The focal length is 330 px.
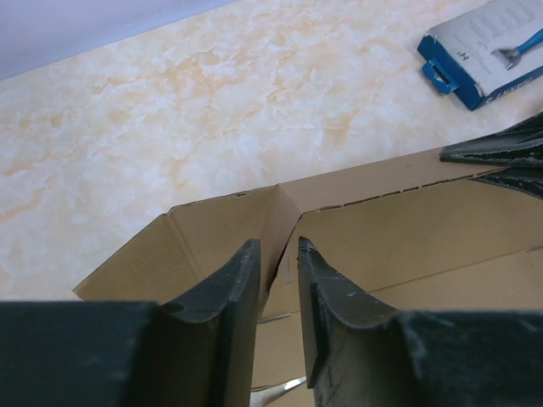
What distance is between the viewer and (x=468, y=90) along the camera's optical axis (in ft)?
1.309

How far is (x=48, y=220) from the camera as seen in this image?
35.2cm

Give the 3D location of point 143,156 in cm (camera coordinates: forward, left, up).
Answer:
(38.2, 15.3, 5.5)

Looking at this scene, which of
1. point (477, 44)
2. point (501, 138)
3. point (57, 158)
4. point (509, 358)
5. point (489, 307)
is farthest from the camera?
point (477, 44)

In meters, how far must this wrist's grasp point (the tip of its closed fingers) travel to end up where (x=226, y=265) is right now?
0.045

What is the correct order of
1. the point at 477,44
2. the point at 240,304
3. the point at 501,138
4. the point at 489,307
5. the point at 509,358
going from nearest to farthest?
the point at 509,358 < the point at 240,304 < the point at 501,138 < the point at 489,307 < the point at 477,44

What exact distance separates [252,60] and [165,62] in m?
0.113

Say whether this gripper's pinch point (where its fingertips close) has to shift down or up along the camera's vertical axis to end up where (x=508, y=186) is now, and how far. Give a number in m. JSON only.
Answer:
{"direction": "up", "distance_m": 0.027}

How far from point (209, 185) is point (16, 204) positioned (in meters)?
0.211

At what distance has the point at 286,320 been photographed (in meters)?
0.317

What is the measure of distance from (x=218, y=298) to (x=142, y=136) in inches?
13.98

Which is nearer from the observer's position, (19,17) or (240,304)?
(240,304)

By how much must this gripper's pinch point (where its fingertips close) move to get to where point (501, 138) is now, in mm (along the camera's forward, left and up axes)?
(10, -109, 51)

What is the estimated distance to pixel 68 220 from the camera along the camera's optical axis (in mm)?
353

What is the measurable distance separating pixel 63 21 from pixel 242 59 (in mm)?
224

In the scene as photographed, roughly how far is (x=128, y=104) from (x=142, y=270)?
28.8cm

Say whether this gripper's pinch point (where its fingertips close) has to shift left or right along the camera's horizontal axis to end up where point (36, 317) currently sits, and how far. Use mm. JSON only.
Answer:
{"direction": "left", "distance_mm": 25}

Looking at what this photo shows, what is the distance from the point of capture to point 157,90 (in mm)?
414

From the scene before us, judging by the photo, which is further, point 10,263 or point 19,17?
point 19,17

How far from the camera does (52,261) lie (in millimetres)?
337

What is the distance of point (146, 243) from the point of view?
0.182 metres

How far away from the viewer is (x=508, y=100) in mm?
420

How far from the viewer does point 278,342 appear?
0.311 meters

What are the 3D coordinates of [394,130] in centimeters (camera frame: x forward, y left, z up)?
(40.1, -14.4, 9.0)

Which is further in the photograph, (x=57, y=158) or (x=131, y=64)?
(x=131, y=64)

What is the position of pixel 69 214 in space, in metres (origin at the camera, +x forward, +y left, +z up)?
(0.355, 0.222, -0.012)

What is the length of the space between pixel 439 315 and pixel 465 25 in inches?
19.96
